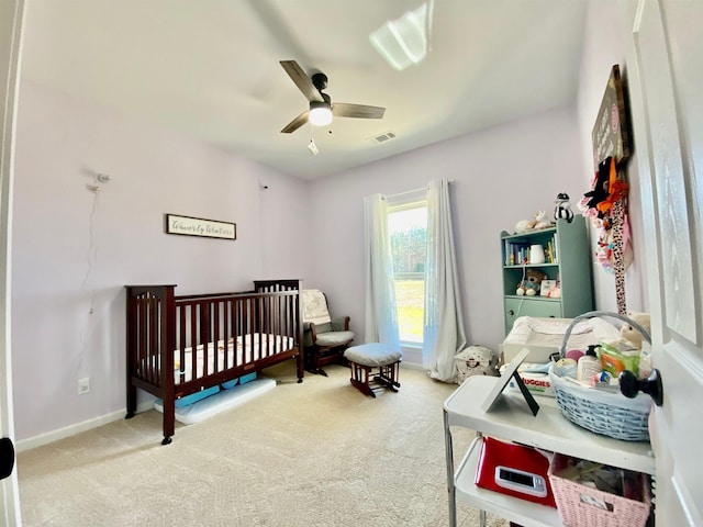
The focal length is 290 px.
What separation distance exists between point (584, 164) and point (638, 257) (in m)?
1.65

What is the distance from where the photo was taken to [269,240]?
151 inches

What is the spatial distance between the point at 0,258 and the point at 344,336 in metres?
3.23

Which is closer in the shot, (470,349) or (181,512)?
(181,512)

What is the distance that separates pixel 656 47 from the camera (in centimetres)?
48

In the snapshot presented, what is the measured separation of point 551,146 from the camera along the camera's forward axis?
106 inches

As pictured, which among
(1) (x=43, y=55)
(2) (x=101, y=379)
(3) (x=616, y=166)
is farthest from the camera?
(2) (x=101, y=379)

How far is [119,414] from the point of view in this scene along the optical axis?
2.38m

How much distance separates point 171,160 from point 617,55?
10.9 feet

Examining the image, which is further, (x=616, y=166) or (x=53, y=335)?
(x=53, y=335)

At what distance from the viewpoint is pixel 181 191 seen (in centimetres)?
289

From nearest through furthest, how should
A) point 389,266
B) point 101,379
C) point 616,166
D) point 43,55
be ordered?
point 616,166, point 43,55, point 101,379, point 389,266

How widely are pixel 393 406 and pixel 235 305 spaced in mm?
1673

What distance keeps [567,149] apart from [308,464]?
3.29 metres

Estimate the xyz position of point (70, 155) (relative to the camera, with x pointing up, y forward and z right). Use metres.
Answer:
(0.84, 2.23, -2.19)

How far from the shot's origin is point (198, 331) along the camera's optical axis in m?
2.93

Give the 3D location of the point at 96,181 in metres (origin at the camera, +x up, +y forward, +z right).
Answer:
(0.67, 2.35, -2.10)

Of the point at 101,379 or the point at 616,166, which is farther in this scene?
the point at 101,379

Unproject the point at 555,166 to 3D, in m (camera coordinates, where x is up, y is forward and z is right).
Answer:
(0.91, 2.66, 1.90)

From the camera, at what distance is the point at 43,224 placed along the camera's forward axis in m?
2.08

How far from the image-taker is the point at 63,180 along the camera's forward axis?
7.16ft

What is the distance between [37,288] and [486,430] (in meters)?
2.93

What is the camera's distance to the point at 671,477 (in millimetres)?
473
